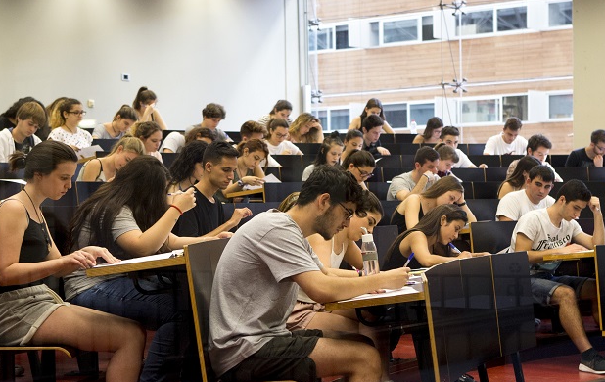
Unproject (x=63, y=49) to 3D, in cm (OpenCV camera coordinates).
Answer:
(-254, -150, 1050)

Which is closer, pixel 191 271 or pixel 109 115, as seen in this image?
pixel 191 271

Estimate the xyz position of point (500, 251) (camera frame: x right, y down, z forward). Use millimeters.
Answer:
(1041, 316, 5172)

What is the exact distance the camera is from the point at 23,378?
2.71 meters

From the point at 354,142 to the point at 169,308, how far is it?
16.6 ft

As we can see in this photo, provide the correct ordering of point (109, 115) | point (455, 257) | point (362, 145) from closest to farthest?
point (455, 257) → point (362, 145) → point (109, 115)

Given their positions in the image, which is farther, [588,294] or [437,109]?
[437,109]

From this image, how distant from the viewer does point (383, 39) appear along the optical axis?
13.9 meters

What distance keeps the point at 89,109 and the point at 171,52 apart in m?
1.55

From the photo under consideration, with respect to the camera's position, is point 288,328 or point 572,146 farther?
point 572,146

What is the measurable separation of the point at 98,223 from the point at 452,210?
69.6 inches

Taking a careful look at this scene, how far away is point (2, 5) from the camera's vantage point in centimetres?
513

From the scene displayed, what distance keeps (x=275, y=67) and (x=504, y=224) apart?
29.6 feet

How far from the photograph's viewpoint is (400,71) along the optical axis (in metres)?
13.8

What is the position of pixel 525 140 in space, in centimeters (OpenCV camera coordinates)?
(241, -54, 1069)

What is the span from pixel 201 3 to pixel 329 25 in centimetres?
224

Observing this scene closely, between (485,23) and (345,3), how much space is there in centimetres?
212

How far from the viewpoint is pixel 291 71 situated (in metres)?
14.2

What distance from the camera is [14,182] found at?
3214 mm

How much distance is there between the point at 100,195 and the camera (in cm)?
350

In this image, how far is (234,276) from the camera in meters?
2.95

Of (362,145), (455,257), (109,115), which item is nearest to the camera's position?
(455,257)

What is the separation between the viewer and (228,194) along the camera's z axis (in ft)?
18.1
